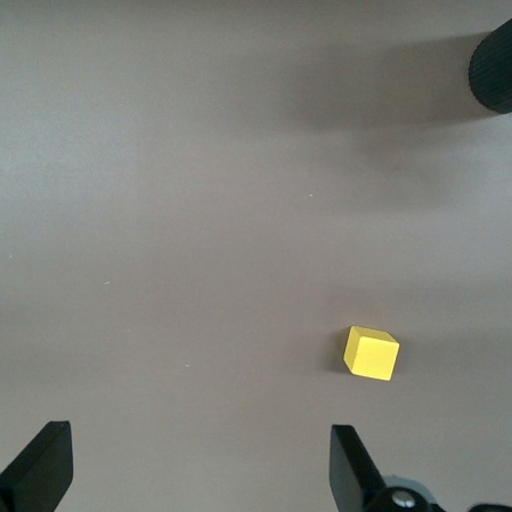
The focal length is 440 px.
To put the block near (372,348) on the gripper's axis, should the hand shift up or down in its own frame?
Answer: down
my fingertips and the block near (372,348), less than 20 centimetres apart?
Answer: no
